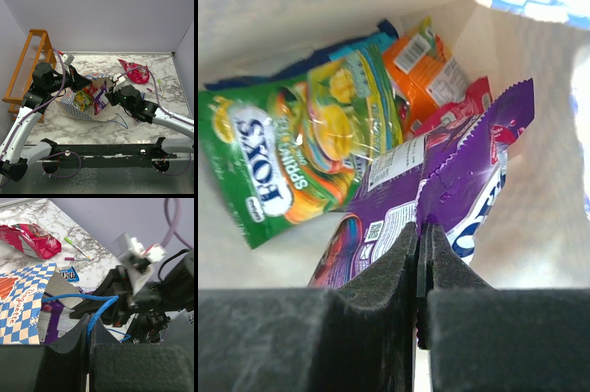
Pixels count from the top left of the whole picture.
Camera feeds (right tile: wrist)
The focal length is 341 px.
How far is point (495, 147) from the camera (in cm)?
15.8
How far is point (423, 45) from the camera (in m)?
0.310
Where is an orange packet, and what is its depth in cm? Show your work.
Location: (424, 69)
Endpoints: (395, 42), (437, 107)
Apparent size = sqrt((437 - 395)^2 + (107 - 42)^2) = 77 px
Actual size ≈ 7.0 cm
Distance from the camera = focal length * actual size / apparent size = 341 * 7.0 / 77 = 31.0 cm
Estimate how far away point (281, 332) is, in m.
0.031
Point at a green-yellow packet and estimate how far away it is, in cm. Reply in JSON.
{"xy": [299, 152], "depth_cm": 29.0}
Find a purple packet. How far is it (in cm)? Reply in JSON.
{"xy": [457, 159], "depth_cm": 14.4}
